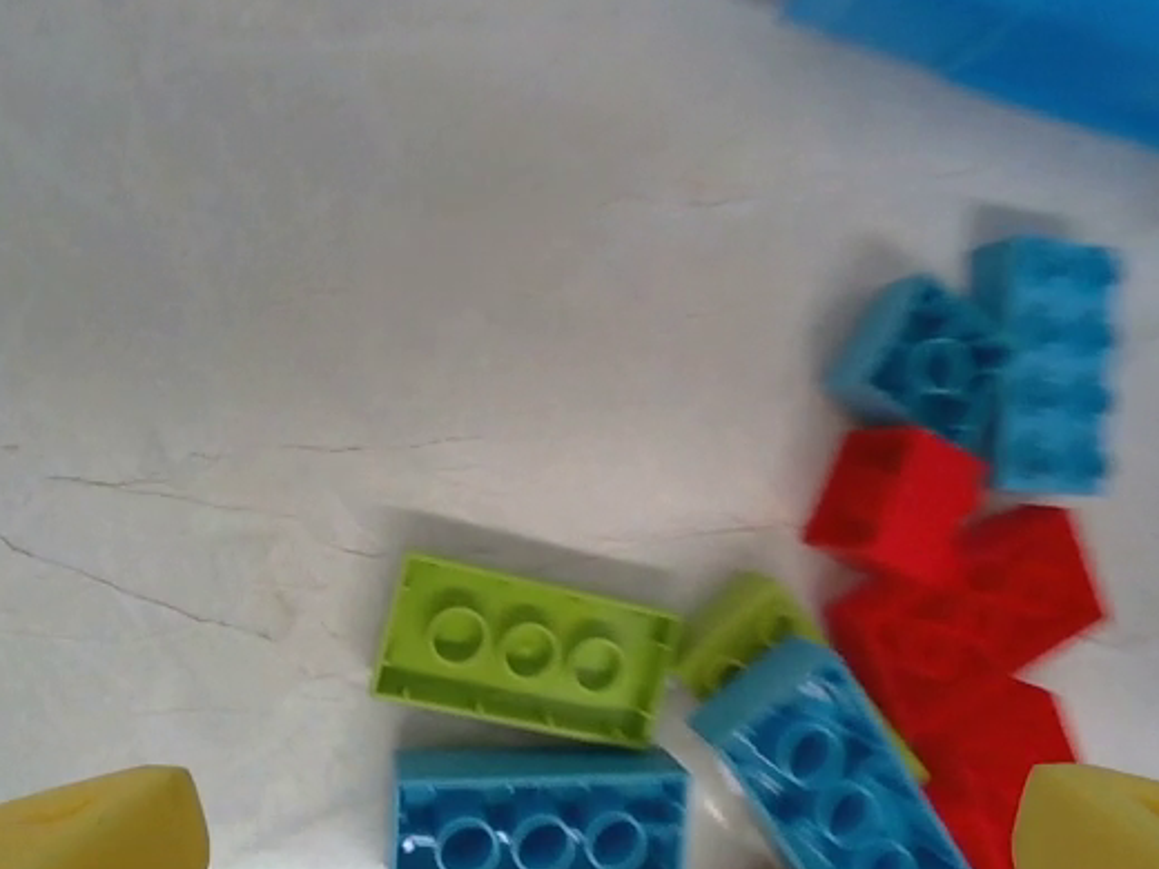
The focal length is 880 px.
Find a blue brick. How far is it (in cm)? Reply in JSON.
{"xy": [538, 838], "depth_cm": 18.8}
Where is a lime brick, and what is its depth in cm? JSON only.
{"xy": [529, 653], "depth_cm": 19.6}
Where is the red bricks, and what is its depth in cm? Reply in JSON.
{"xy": [950, 591], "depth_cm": 20.9}
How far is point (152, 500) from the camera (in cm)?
18.3
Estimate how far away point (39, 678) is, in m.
0.178
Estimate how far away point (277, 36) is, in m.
0.187
